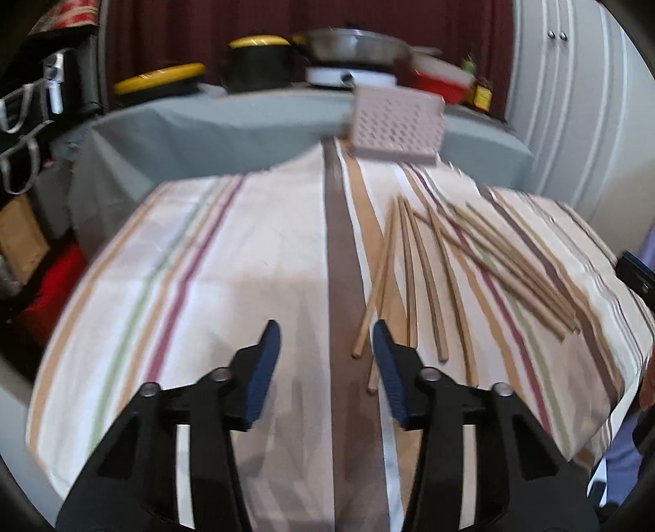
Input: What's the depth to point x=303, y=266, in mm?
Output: Looking through the camera, point x=303, y=266 is about 231 mm away.
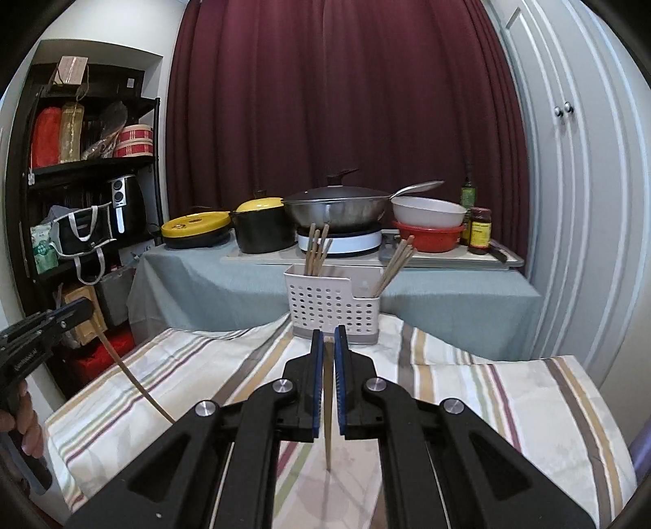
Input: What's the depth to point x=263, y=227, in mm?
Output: Looking through the camera, point x=263, y=227 is about 756 mm away.
